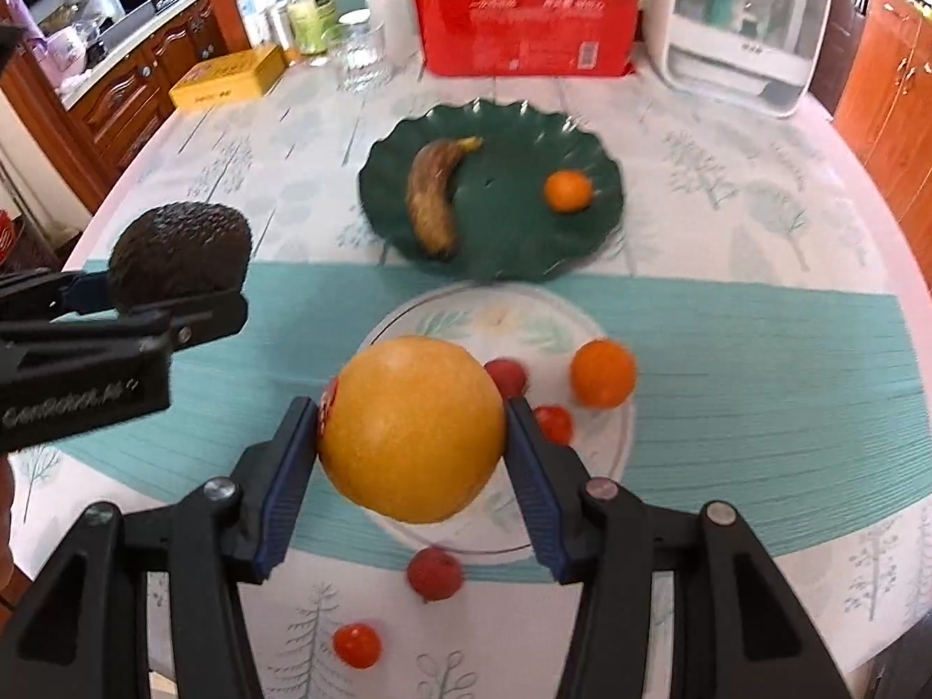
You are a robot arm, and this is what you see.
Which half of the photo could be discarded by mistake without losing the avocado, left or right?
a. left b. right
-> b
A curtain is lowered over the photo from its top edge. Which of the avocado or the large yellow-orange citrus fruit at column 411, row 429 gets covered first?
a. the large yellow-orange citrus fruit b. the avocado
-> b
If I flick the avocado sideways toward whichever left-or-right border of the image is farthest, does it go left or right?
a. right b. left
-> a
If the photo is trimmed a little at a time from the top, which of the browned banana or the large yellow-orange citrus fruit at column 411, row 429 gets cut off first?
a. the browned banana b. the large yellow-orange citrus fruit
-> a
